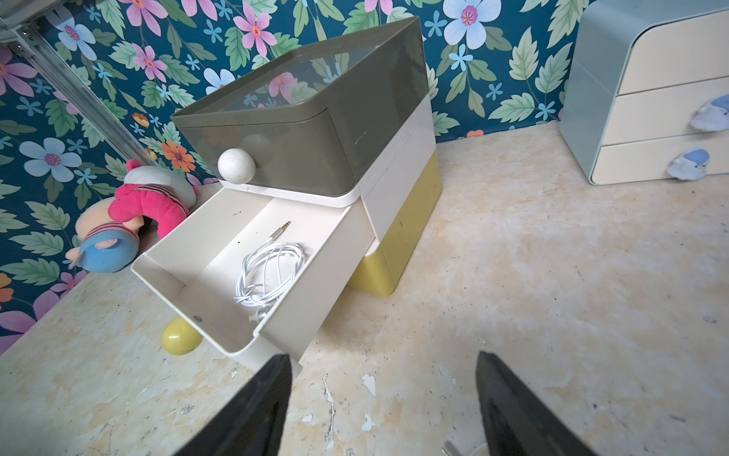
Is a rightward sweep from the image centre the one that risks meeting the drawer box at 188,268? no
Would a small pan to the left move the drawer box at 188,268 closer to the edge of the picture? no
